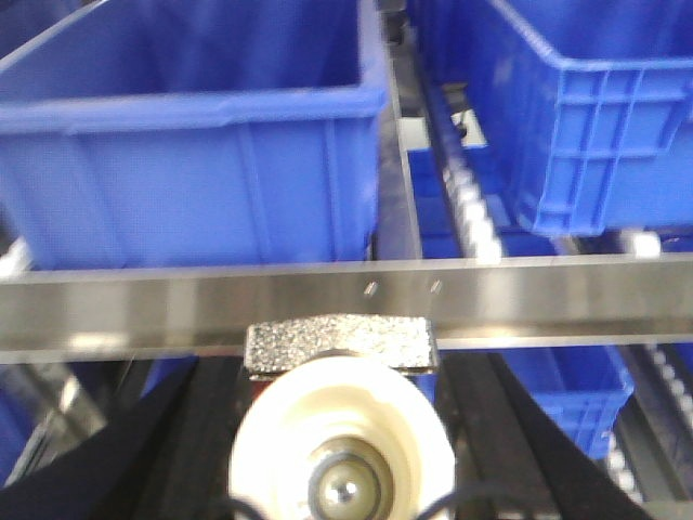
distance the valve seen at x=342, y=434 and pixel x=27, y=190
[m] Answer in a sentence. The straight-line distance between the valve seen at x=342, y=434 and pixel x=27, y=190 is 0.442 meters.
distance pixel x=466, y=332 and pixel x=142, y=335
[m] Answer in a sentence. The straight-line distance between pixel x=466, y=332 and pixel x=142, y=335 is 0.309 meters.
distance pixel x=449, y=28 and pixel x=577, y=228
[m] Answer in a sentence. The straight-line distance between pixel x=449, y=28 and pixel x=577, y=228 is 0.459 meters.
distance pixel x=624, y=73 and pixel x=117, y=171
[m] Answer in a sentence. The straight-line distance between pixel x=624, y=73 and pixel x=117, y=171 is 0.410 meters.
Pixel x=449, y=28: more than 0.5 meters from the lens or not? yes
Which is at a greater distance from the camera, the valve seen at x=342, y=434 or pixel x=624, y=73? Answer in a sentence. Measured from the camera, the farther of the valve seen at x=342, y=434 and pixel x=624, y=73 is pixel x=624, y=73.
